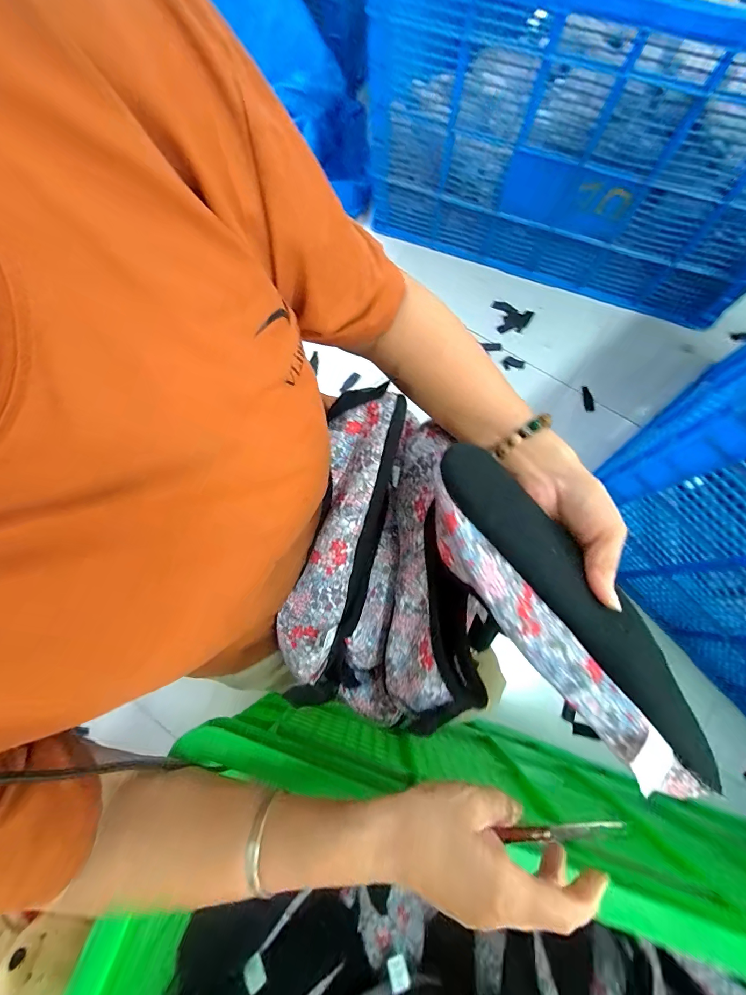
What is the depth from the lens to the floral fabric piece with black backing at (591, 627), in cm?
25.0
